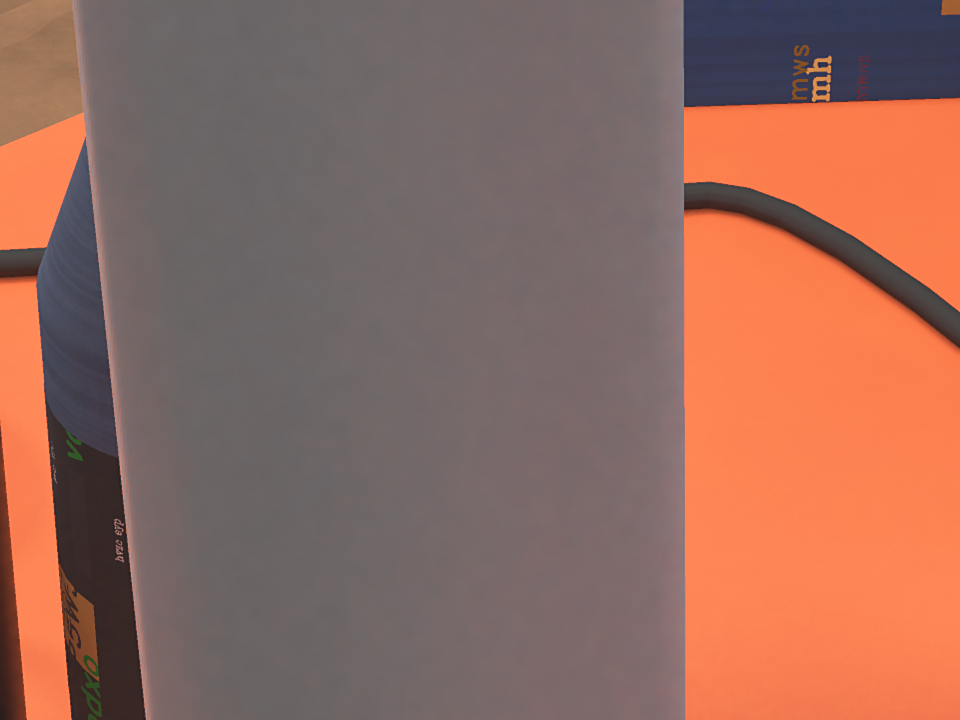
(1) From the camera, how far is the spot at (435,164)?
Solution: 17.3 in.
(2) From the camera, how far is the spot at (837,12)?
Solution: 43.7 in.
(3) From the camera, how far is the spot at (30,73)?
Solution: 105.3 in.
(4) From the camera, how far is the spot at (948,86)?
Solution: 44.3 in.
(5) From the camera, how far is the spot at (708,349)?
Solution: 40.8 in.
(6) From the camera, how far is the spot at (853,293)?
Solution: 41.5 in.
